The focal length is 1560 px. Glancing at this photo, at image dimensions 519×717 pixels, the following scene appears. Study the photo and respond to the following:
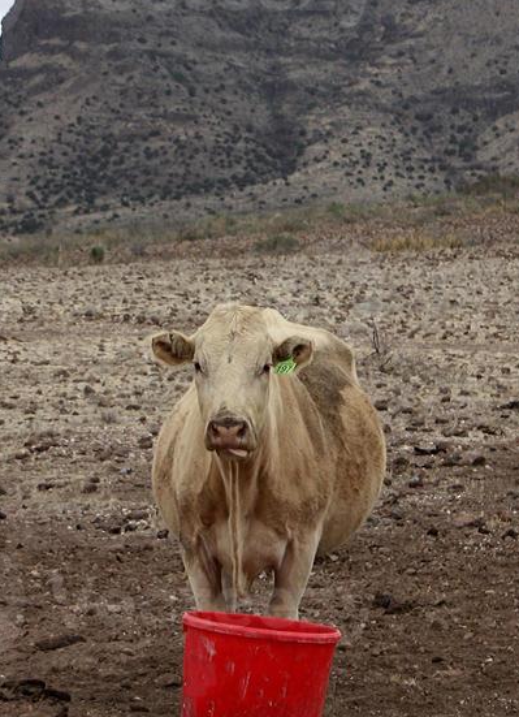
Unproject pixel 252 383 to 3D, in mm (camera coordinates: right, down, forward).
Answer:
(-29, 111, 7057)

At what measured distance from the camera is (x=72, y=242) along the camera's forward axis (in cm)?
4823

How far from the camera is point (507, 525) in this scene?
1106 centimetres

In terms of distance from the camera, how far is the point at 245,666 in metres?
6.83

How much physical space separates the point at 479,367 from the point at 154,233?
3411 centimetres

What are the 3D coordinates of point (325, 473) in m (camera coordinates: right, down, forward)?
(0.35, 0.60, 8.20)

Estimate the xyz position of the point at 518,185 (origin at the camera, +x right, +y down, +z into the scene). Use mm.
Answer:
(8859, -5921, 53385)

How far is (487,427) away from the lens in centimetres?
1415

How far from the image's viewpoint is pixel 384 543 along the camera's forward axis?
35.5 feet

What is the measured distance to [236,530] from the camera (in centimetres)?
751

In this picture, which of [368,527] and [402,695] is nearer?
[402,695]

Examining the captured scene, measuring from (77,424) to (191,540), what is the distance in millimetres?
7032

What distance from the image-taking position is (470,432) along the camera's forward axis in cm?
1415

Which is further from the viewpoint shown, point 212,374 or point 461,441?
point 461,441

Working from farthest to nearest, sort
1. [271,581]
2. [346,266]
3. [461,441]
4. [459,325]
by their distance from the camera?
[346,266], [459,325], [461,441], [271,581]

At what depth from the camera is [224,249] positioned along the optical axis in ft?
132

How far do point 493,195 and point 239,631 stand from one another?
4389 cm

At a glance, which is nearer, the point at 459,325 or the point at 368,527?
the point at 368,527

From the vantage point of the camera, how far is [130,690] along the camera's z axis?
8.07 metres

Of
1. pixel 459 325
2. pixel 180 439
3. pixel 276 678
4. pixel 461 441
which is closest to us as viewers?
pixel 276 678

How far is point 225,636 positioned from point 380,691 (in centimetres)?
154

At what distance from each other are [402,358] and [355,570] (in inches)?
332

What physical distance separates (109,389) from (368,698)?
29.4 feet
